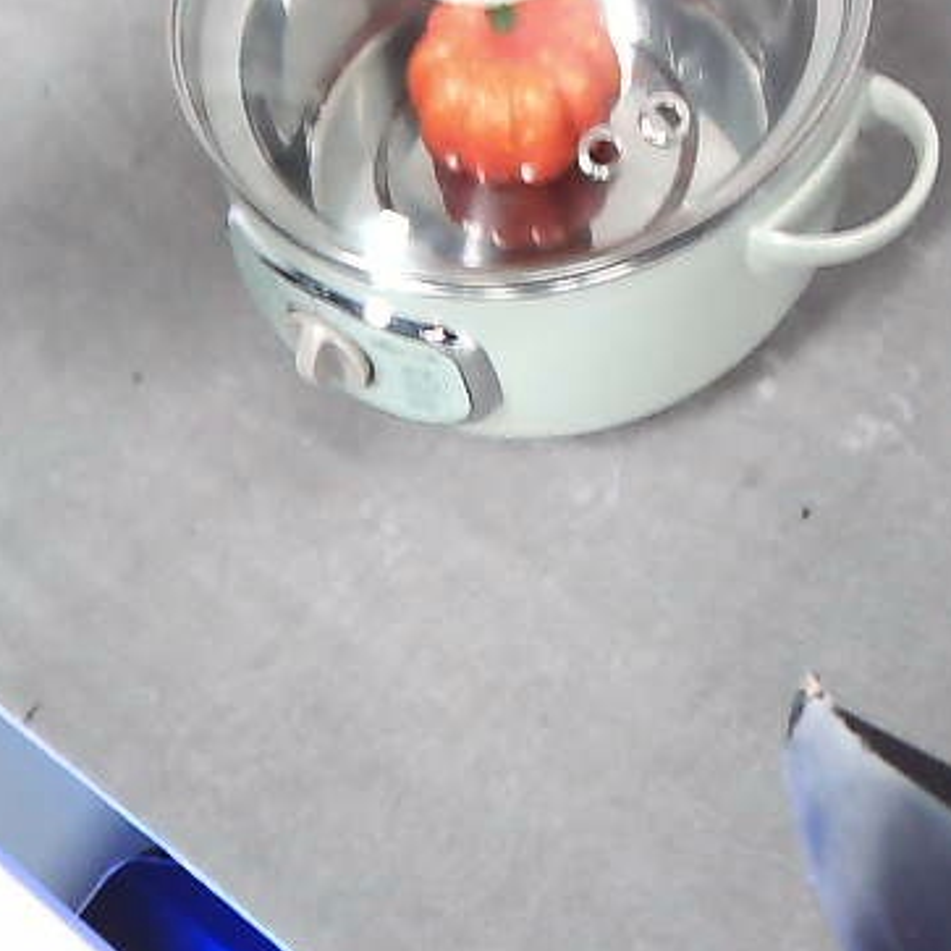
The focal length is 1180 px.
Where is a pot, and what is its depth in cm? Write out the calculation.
Position in the image: (572, 368)
Endpoints: (205, 154), (941, 154)
Apparent size = 941 - 205 = 736 px
Real size ~ 24.5 cm
Distance from the camera = focal length * real size / apparent size = 1180 * 24.5 / 736 = 39.3 cm
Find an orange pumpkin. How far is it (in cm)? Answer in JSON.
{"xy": [512, 85], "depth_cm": 44.3}
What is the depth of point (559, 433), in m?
0.471
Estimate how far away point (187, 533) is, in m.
0.518
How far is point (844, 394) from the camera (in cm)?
48.5
